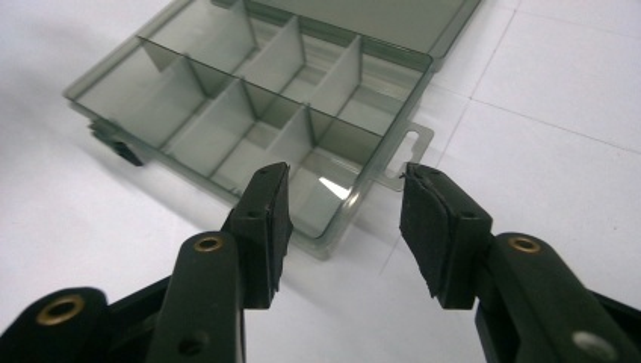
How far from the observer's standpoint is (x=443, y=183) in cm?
8.8

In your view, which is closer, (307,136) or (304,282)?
(304,282)

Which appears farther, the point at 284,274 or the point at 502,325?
the point at 284,274

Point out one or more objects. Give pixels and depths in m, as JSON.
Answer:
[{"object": "compartment box", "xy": [257, 114], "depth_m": 0.224}, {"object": "white table", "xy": [558, 136], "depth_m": 0.204}]

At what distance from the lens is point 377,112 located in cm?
22.6

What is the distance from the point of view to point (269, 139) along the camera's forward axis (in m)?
0.22

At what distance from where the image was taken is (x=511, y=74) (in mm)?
232

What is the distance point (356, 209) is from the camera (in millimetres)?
194

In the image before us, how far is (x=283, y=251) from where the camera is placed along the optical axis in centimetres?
9.3

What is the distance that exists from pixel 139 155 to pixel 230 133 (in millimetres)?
62

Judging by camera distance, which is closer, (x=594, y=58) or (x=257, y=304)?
(x=257, y=304)

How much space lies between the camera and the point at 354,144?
0.19m

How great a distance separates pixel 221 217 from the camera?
7.91 inches

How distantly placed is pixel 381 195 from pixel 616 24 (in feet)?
0.75

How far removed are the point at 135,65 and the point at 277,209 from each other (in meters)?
0.22

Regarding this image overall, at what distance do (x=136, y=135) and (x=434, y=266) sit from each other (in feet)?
0.66

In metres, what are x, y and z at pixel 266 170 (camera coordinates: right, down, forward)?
(-0.016, -0.003, 0.100)

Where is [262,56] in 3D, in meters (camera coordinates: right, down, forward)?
(-0.036, -0.079, 0.208)
